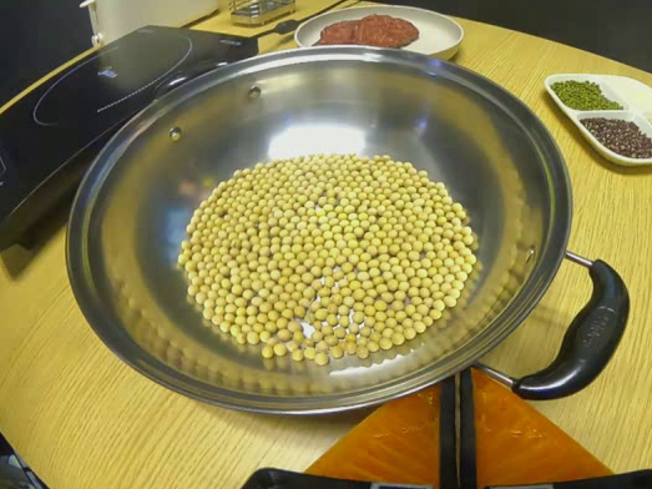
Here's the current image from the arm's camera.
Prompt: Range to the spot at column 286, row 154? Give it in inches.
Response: It's roughly 11.4 inches from the lens.

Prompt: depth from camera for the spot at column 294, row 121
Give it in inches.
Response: 11.4 inches from the camera.

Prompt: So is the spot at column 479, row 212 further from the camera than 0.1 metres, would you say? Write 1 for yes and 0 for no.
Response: 1

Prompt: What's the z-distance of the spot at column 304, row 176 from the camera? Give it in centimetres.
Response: Close to 27.4 centimetres.

